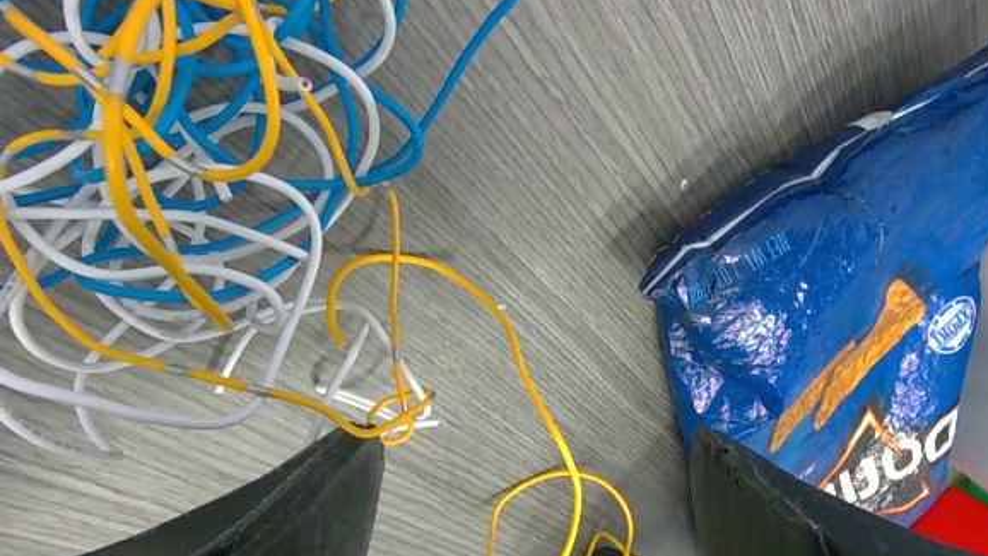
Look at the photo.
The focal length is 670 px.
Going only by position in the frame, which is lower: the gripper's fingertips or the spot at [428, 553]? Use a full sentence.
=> The spot at [428, 553] is lower in the frame.
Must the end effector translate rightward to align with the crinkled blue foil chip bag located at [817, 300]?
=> Yes
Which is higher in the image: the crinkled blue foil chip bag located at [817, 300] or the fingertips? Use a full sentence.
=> The crinkled blue foil chip bag located at [817, 300] is higher in the image.
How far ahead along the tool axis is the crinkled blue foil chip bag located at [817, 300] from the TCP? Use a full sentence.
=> Depth-wise, along the approach, the crinkled blue foil chip bag located at [817, 300] lies in front of the fingers by 7.2 centimetres.
